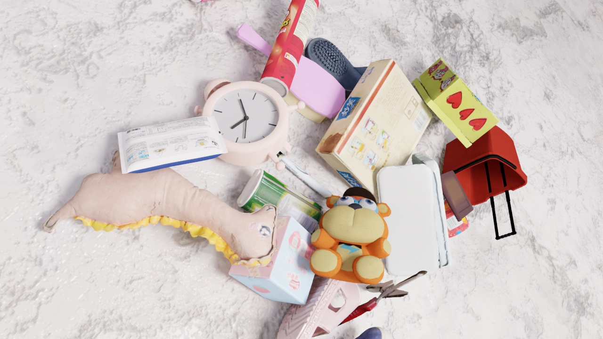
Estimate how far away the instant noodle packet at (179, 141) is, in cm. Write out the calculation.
Opposite edges: (119, 154), (221, 135)
Physical size across the line of sight ≈ 14.1 cm
Size in the image = √((221 - 119)² + (154 - 135)²) = 104 px
Focal length ≈ 430 px
Distance from the camera = focal length · physical size / size in the image = 430 · 14.1 / 104 = 58.3 cm
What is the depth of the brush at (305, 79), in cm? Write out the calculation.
Opposite edges: (236, 32), (338, 111)
Physical size across the line of sight ≈ 23.3 cm
Size in the image = √((338 - 236)² + (111 - 32)²) = 129 px
Distance from the camera = focal length · physical size / size in the image = 430 · 23.3 / 129 = 77.7 cm
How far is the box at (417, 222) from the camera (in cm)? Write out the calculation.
Opposite edges: (416, 153), (429, 274)
Physical size across the line of sight ≈ 21.7 cm
Size in the image = √((429 - 416)² + (274 - 153)²) = 122 px
Distance from the camera = focal length · physical size / size in the image = 430 · 21.7 / 122 = 76.5 cm
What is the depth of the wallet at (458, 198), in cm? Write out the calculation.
Opposite edges: (443, 173), (466, 215)
Physical size across the line of sight ≈ 8.9 cm
Size in the image = √((466 - 443)² + (215 - 173)²) = 48 px
Distance from the camera = focal length · physical size / size in the image = 430 · 8.9 / 48 = 79.7 cm
